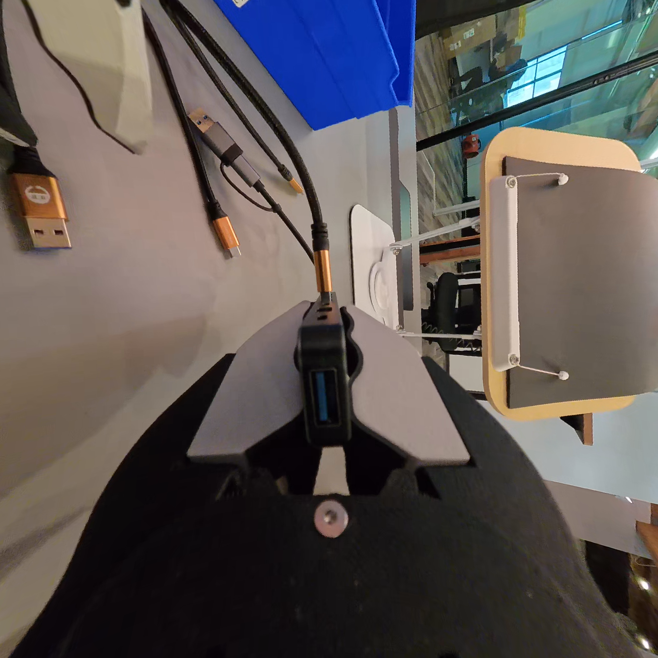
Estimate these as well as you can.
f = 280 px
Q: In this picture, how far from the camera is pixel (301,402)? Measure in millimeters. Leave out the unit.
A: 76
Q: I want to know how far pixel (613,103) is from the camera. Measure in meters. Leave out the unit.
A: 3.837
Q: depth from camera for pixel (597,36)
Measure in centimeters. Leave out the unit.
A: 395.6
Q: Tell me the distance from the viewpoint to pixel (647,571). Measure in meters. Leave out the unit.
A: 4.785
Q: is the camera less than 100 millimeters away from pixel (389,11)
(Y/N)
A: N
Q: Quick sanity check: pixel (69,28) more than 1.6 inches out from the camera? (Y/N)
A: Y
